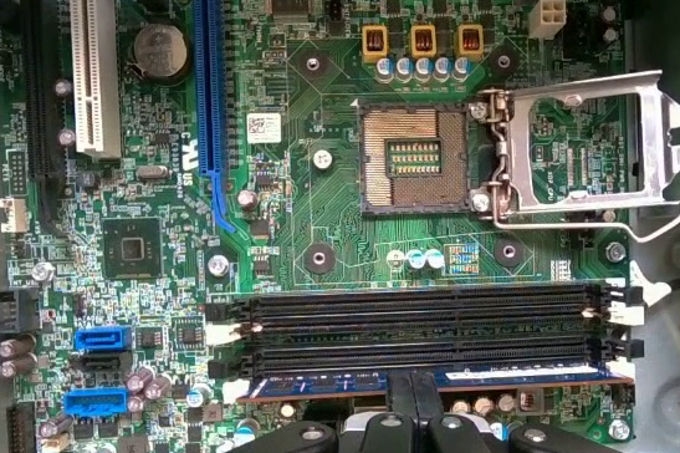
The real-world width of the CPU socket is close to 0.041 meters.
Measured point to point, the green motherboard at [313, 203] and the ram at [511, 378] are 0.098 meters apart.
